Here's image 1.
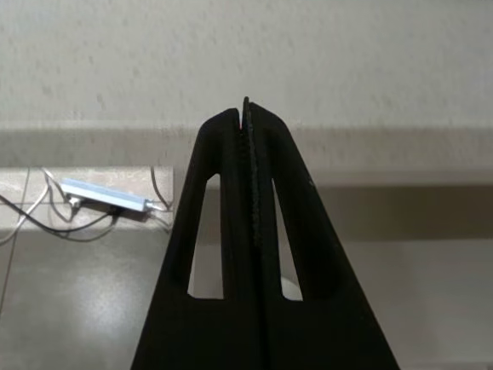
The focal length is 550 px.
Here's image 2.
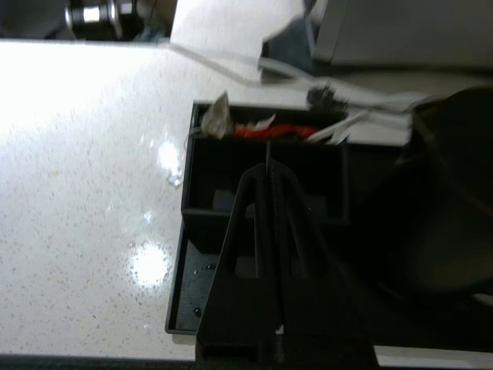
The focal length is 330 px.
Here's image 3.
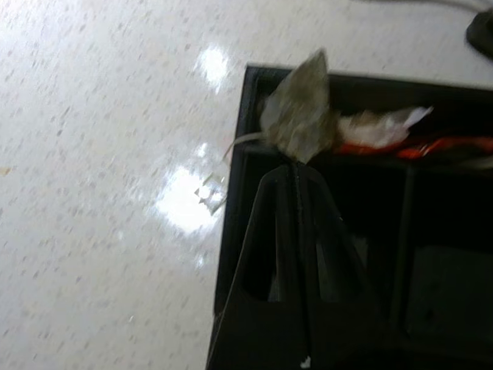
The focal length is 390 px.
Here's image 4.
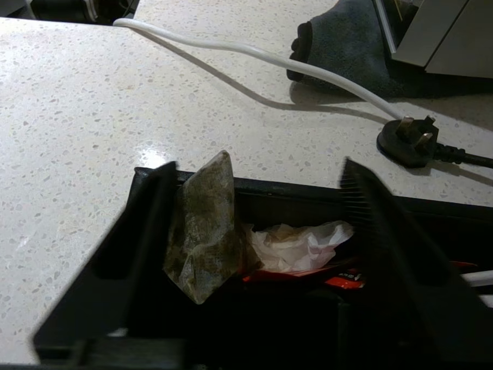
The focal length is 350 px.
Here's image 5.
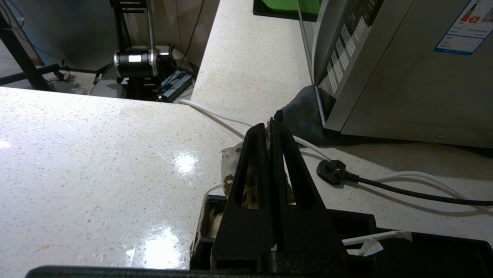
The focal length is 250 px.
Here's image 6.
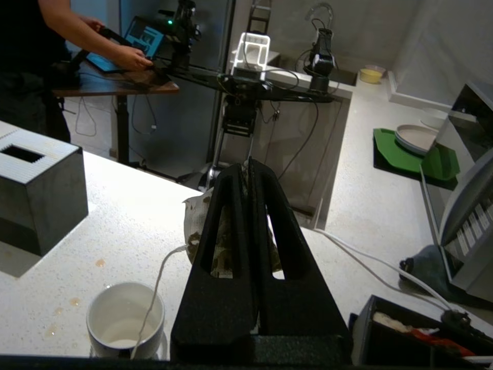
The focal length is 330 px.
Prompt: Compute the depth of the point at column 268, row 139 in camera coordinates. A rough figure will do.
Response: Approx. 178 cm

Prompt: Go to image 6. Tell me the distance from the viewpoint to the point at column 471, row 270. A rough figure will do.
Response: Approx. 59 cm

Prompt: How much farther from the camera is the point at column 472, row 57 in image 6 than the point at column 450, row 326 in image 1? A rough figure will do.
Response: 86 cm

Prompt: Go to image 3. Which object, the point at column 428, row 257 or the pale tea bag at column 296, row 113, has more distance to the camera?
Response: The point at column 428, row 257

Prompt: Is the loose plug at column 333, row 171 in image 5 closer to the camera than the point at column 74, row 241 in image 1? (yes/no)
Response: Yes

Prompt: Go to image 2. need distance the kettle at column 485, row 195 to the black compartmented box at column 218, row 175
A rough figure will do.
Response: Approx. 25 cm

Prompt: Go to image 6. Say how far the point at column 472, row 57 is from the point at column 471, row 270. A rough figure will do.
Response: Approx. 135 cm

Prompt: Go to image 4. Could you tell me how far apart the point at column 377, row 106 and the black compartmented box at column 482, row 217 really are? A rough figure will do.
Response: Approx. 15 cm

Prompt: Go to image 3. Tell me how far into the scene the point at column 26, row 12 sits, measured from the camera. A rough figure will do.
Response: Approx. 33 cm

